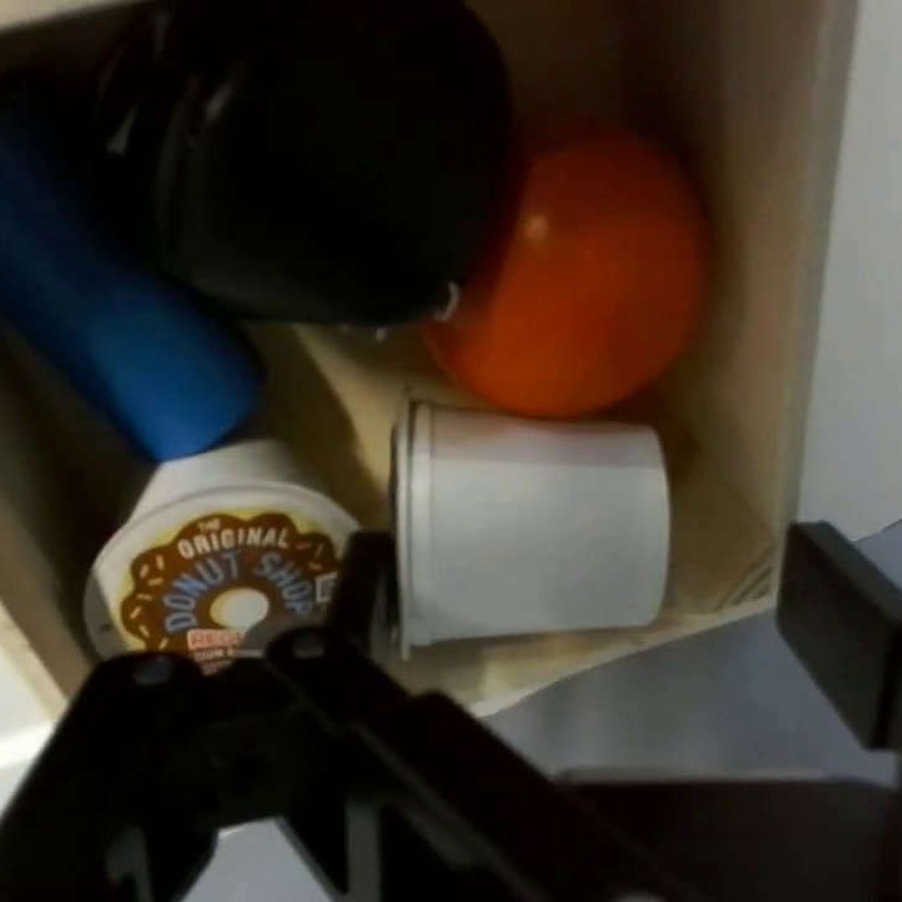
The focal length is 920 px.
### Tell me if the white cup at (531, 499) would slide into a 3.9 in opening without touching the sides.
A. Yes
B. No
A

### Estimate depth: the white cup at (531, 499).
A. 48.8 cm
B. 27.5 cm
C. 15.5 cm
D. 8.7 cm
C

